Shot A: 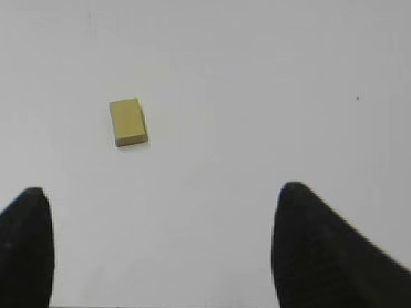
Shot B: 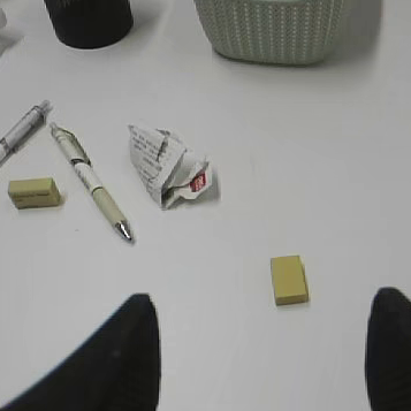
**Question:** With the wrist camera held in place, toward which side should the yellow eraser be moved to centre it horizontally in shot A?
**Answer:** right

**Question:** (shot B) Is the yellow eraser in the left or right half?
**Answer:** right

